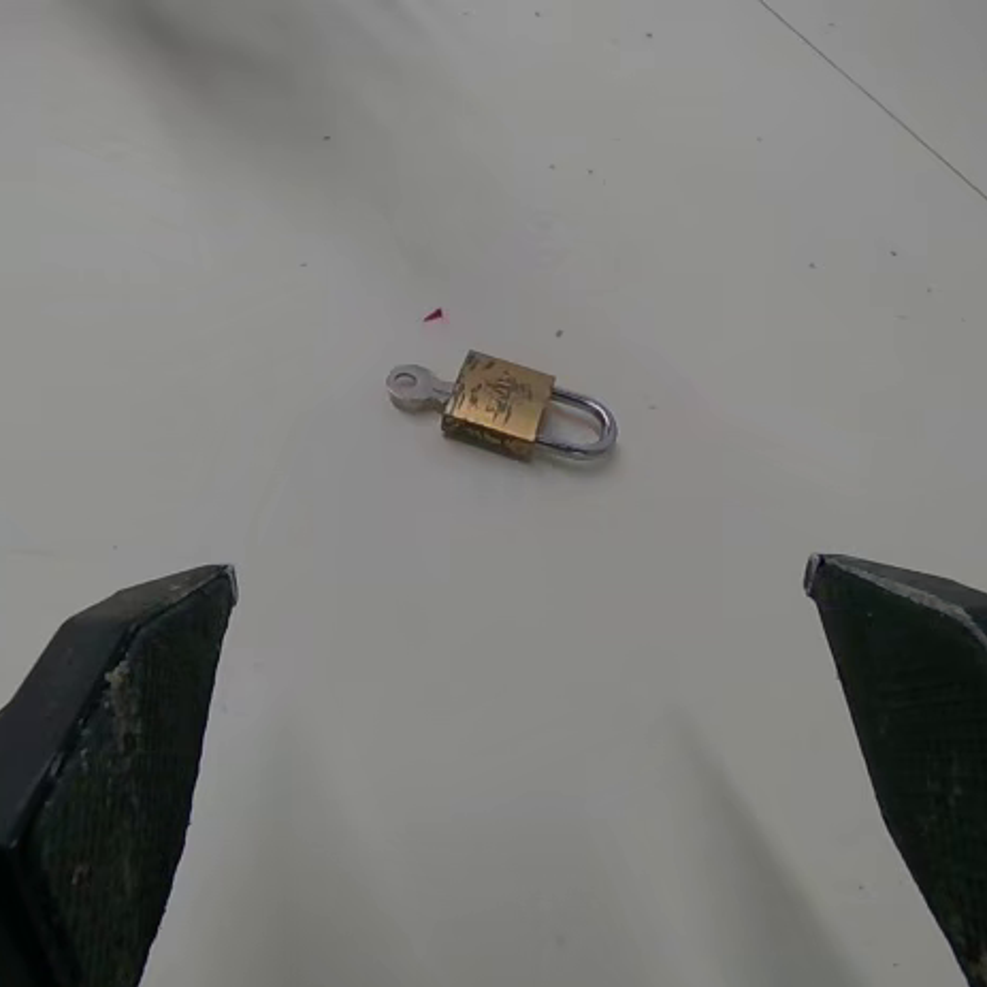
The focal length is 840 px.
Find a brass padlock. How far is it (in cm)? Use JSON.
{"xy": [495, 406], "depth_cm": 20.6}
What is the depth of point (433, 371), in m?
0.22
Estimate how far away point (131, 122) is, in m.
0.26
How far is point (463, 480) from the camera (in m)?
0.20
